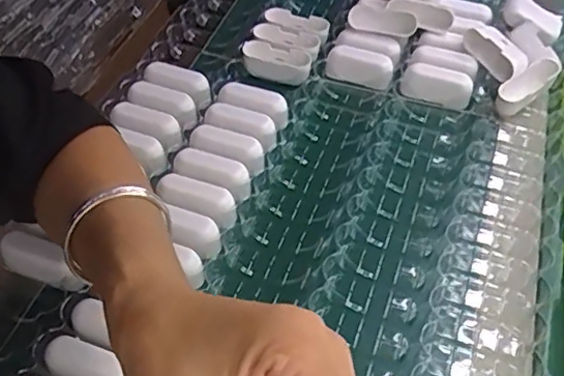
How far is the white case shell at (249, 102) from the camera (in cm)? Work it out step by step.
Edge pixels: (220, 89), (288, 122)
Real size ≈ 6.8 cm
Apparent size = √((288 - 220)² + (122 - 89)²) = 76 px
Focal length ≈ 610 px
Depth = focal length × real size / apparent size = 610 × 6.8 / 76 = 54.6 cm
